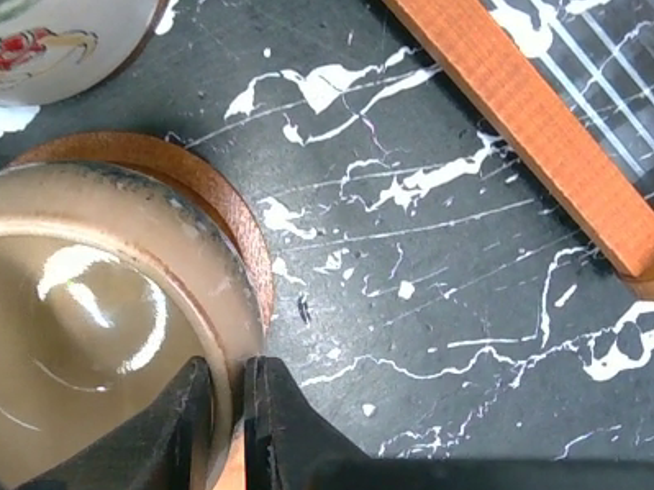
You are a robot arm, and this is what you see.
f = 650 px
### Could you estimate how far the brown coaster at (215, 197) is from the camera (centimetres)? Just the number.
21.5

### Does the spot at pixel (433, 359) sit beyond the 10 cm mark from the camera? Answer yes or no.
Yes

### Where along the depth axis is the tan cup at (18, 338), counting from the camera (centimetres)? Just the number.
17.7

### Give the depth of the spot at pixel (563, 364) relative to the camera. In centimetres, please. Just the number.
26.3

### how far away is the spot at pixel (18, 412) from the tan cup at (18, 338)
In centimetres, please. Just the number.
2.1

